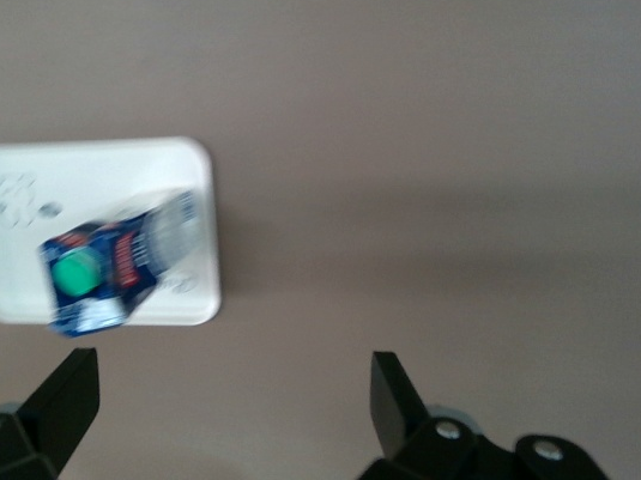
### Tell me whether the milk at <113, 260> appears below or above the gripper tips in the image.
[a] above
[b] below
[a] above

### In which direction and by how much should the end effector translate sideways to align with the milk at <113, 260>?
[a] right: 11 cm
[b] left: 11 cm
[b] left: 11 cm

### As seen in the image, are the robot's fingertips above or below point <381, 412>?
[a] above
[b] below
[a] above

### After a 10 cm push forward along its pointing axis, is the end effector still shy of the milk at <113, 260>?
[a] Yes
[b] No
[a] Yes

